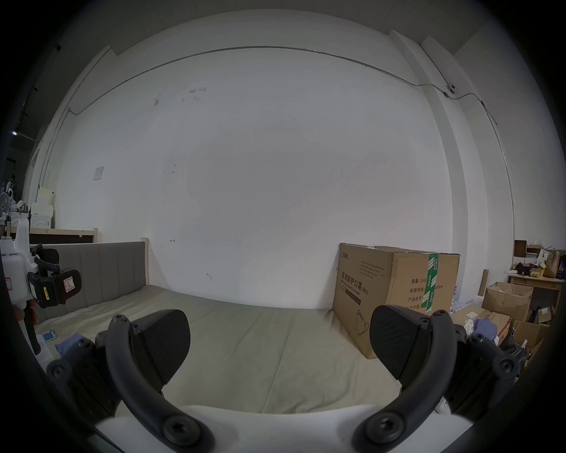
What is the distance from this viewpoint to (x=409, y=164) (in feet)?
3.93

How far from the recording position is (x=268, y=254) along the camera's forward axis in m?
1.14

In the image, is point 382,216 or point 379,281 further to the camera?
point 382,216

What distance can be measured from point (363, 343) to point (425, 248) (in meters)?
1.16

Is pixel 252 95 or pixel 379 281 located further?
pixel 252 95

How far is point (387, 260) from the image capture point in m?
0.59

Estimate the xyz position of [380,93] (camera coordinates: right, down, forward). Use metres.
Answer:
(1.051, -1.443, 1.216)

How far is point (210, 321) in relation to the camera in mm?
789

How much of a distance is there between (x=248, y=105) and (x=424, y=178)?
1756 millimetres

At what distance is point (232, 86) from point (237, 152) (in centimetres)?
78.2

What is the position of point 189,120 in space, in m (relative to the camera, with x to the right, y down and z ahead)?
(-0.846, -0.961, 1.153)

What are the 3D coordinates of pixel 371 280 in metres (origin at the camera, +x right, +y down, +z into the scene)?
(0.411, 0.249, 0.689)

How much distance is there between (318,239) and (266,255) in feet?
1.23

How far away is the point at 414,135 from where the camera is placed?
121.2 cm

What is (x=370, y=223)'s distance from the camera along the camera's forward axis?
46.15 inches

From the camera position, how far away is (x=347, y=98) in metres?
1.20

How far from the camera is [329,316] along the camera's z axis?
3.268 feet

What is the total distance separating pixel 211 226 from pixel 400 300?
120.6cm

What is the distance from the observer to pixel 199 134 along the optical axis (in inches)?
45.38

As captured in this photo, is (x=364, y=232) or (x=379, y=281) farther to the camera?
(x=364, y=232)

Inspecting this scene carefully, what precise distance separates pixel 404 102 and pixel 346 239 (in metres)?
1.78
